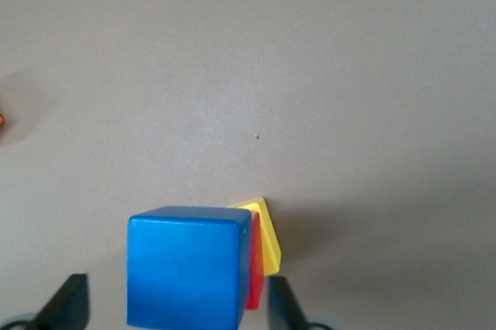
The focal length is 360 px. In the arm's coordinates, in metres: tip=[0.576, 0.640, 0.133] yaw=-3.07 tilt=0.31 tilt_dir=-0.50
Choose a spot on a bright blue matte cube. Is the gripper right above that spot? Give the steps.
Bright blue matte cube: at (187, 253)
Spot straight below the gripper: (181, 289)
Gap right in the picture: about 0.012 m
Gap up in the picture: about 0.023 m
Picture right, in the arm's axes = (cos(yaw), sin(yaw)) = (cos(-3.07), sin(-3.07)) = (-0.997, -0.072)
Picture up, in the arm's axes = (-sin(yaw), cos(yaw)) = (0.072, -0.997)
Move = gap right * picture right + gap up * picture up = 0.012 * (-0.997, -0.072) + 0.023 * (0.072, -0.997) = (-0.010, -0.024) m
New position = tip + move = (0.576, 0.640) + (-0.010, -0.024) = (0.566, 0.616) m
Length of the move = sqrt((-0.010)^2 + (-0.024)^2) = 0.026 m
Lined up (within 0.02 m)? 0.026 >= 0.02, so no
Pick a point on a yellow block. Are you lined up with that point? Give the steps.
Yellow block: at (271, 255)
Spot straight below the gripper: (181, 289)
Gap right in the picture: about 0.035 m
Gap up in the picture: about -0.001 m
Picture right, in the arm's axes = (cos(yaw), sin(yaw)) = (cos(-3.07), sin(-3.07)) = (-0.997, -0.072)
Picture up, in the arm's axes = (-sin(yaw), cos(yaw)) = (0.072, -0.997)
Move = gap right * picture right + gap up * picture up = 0.035 * (-0.997, -0.072) + (-0.001) * (0.072, -0.997) = (-0.035, -0.002) m
New position = tip + move = (0.576, 0.640) + (-0.035, -0.002) = (0.541, 0.638) m
Length of the move = sqrt((-0.035)^2 + (-0.002)^2) = 0.035 m
Lined up (within 0.02 m)? 0.035 >= 0.02, so no
